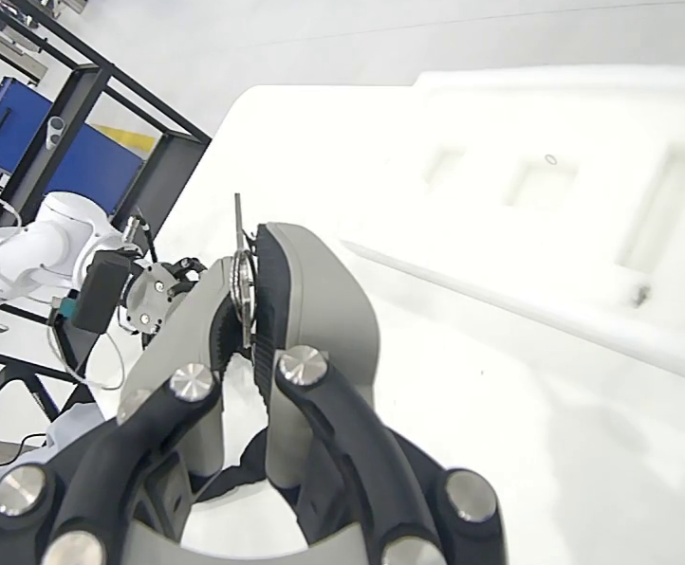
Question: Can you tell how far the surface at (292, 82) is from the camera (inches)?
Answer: About 67.2 inches.

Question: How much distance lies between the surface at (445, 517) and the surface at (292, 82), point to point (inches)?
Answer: About 72.4 inches.

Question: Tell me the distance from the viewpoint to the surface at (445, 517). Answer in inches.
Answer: About 2.9 inches.

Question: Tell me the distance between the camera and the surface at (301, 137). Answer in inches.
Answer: About 24.6 inches.

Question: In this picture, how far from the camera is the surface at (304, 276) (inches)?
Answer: About 4.0 inches.

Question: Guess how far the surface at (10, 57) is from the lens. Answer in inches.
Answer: About 136.8 inches.

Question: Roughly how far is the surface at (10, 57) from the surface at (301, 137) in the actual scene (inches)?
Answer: About 175.6 inches.

